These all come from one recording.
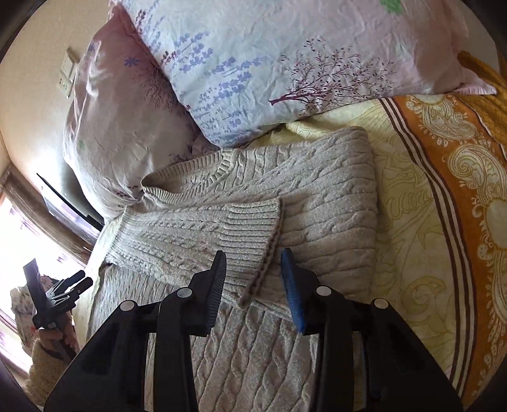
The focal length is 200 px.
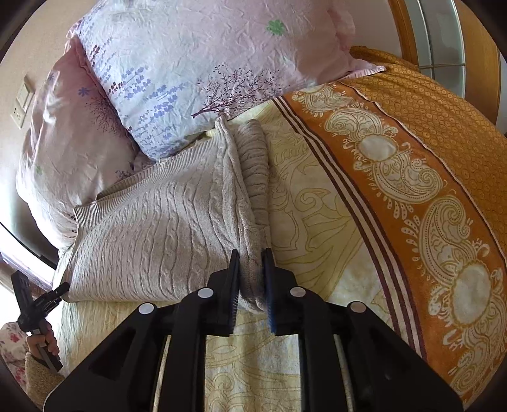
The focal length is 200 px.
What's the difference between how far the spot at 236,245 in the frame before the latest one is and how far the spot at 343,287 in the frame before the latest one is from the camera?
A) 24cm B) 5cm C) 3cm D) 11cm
B
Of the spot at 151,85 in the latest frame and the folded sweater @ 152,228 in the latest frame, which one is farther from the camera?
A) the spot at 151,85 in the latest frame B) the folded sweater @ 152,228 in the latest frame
A
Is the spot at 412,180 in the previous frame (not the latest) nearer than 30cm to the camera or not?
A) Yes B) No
A
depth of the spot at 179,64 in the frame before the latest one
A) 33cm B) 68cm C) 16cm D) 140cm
C
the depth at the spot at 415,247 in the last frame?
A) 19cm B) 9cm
B
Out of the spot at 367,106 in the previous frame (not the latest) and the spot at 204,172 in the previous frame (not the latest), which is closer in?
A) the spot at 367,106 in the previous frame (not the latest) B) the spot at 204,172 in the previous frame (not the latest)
A
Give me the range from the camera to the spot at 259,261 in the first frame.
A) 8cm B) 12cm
B
